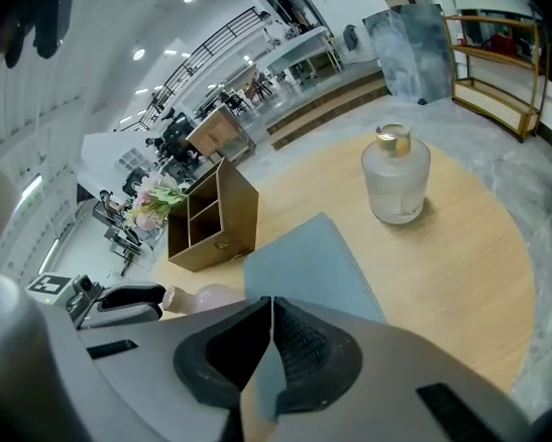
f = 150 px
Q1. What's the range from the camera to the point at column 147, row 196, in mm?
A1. about 280 millimetres

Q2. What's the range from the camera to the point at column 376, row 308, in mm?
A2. about 113 millimetres

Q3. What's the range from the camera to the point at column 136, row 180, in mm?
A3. about 2600 millimetres

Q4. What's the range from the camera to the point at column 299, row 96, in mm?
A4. about 1738 millimetres

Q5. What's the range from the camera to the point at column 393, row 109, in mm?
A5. about 961 millimetres

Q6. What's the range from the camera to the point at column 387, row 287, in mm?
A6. about 124 millimetres

